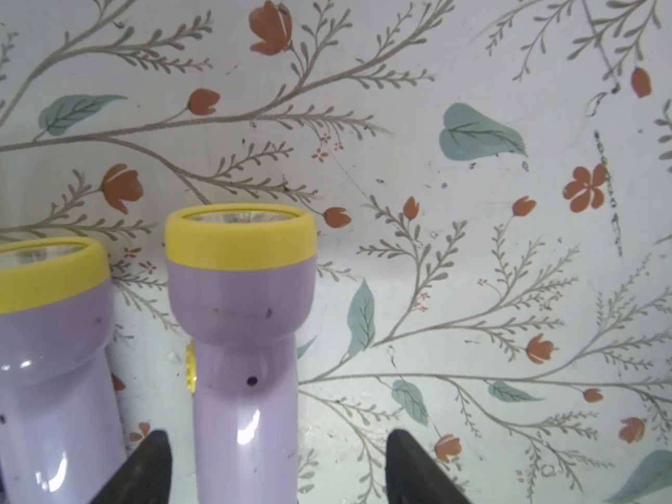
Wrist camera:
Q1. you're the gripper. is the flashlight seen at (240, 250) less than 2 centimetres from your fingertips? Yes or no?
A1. No.

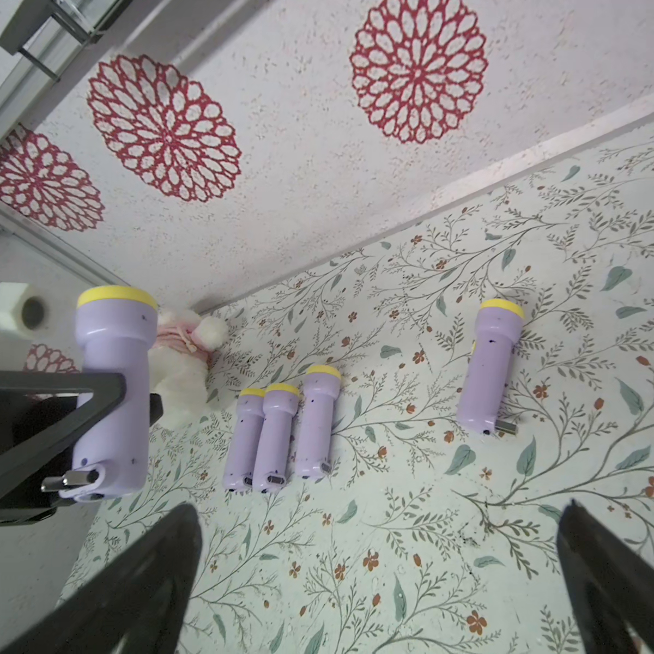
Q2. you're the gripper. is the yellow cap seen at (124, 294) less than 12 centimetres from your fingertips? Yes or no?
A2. No.

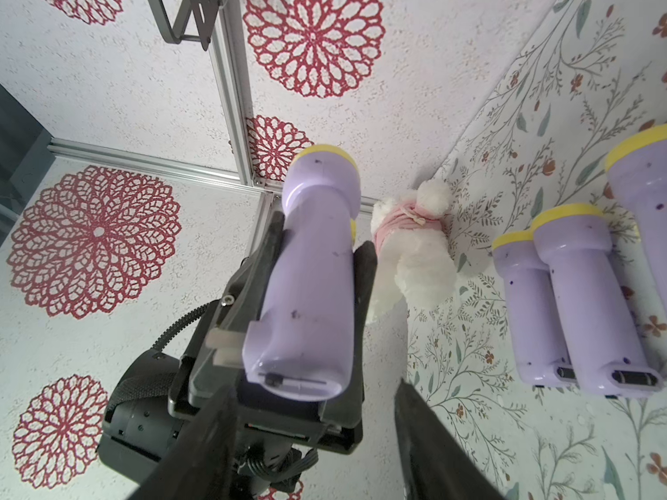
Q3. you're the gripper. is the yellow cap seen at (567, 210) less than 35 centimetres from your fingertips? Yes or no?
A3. Yes.

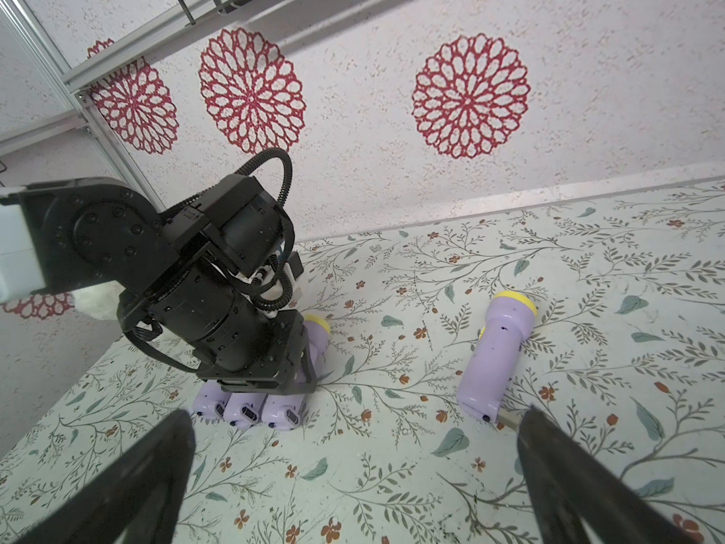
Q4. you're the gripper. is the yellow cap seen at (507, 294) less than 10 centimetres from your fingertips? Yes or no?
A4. No.

